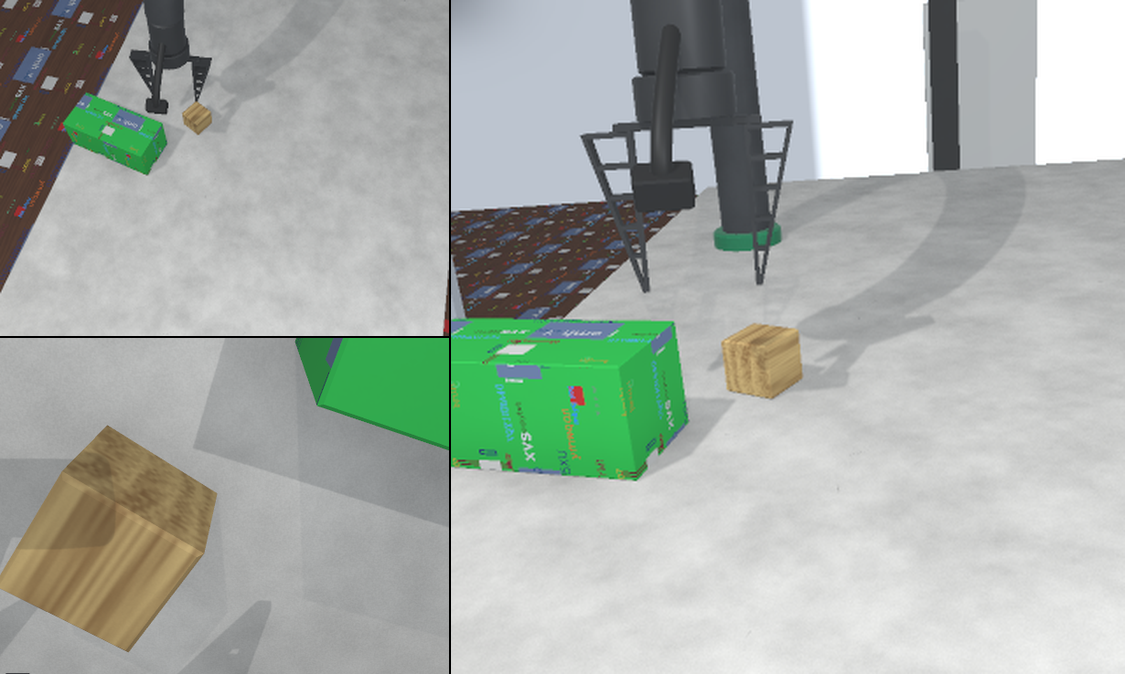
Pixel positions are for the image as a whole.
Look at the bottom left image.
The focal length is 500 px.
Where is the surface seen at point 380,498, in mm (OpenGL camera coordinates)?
(56, 3, -177)

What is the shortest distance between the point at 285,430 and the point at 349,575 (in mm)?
64

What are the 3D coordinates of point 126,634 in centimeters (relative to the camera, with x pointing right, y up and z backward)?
(-2.9, -3.8, -15.6)

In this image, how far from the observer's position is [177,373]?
0.535 feet

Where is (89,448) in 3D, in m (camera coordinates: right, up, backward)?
(-0.039, 0.017, -0.153)

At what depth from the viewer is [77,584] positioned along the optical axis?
0.15m

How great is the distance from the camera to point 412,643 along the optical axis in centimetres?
20.4

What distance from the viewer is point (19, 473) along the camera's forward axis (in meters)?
0.18

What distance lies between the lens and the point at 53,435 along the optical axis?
0.18 metres

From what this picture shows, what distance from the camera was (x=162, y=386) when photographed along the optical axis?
0.17 metres

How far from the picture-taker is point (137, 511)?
0.14 meters

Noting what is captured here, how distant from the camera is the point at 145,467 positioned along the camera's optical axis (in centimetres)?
16.4

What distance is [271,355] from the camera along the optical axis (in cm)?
15.8

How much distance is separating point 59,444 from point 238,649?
107mm
